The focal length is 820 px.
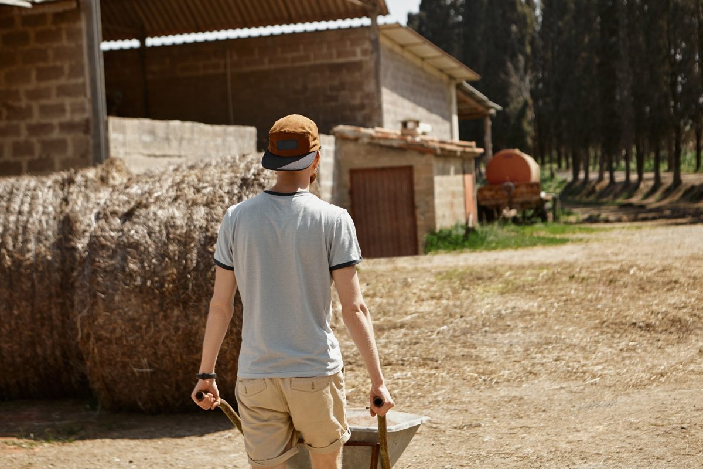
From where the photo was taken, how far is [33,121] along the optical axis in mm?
11219

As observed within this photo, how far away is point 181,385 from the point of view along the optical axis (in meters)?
5.89

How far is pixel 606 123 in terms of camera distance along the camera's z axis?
39.7 m

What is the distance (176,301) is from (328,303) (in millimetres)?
2821

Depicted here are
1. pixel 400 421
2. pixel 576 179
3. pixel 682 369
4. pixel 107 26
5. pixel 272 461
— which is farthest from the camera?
pixel 576 179

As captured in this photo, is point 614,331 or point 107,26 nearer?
point 614,331

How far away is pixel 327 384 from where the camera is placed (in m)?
3.01

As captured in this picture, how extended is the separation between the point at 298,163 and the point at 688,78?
34.5m

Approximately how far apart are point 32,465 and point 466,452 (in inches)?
103

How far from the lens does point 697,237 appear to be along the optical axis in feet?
56.5

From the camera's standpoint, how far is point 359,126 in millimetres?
18094

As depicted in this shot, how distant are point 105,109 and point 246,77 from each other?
777cm

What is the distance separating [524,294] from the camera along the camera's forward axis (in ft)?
34.3

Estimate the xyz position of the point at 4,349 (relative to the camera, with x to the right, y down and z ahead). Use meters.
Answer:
(-2.63, 0.87, 6.23)

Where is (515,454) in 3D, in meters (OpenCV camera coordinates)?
(0.96, 1.28, 4.80)

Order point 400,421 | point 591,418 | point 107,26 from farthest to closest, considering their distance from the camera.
point 107,26 > point 591,418 > point 400,421

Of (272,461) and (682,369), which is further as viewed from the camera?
(682,369)

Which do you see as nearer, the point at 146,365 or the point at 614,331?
the point at 146,365

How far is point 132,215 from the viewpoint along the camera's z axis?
5.96m

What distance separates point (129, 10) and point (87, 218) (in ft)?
41.7

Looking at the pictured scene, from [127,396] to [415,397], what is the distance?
2138mm

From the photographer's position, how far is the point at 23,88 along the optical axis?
37.1ft

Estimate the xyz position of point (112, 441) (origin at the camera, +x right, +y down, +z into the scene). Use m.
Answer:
(-1.58, 1.37, 5.43)
